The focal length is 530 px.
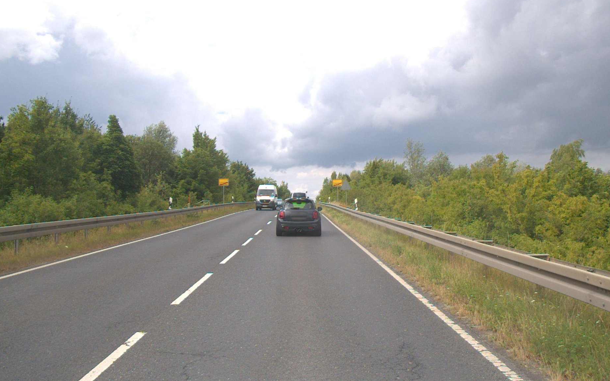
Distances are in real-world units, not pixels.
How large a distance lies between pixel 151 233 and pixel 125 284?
11570mm

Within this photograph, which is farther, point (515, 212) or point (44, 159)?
point (44, 159)

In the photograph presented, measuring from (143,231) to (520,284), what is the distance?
51.5 ft

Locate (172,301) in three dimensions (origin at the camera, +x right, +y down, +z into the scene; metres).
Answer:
(-1.92, 1.55, 7.75)

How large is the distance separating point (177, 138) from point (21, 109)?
53949 mm

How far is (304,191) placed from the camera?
5900 cm

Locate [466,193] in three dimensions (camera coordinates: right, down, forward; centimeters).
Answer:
(523, 8, 1705)

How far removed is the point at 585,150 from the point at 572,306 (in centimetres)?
4862

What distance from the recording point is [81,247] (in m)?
14.4

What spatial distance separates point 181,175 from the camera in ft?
190

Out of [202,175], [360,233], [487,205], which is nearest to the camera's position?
[487,205]

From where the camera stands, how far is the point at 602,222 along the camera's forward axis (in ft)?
42.8

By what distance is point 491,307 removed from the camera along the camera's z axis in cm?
656

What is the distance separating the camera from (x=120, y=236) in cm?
1840

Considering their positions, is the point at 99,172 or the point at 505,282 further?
the point at 99,172

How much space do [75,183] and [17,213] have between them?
8.16 m

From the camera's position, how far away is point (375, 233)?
1874 centimetres

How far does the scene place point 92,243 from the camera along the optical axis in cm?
1531

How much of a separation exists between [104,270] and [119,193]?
62.9ft

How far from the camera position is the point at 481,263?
9.13m

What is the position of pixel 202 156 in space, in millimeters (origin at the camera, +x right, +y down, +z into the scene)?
(-11151, -3585, 57839)

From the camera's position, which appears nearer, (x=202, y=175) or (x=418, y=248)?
(x=418, y=248)

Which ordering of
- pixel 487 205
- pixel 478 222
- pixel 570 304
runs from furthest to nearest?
pixel 487 205, pixel 478 222, pixel 570 304
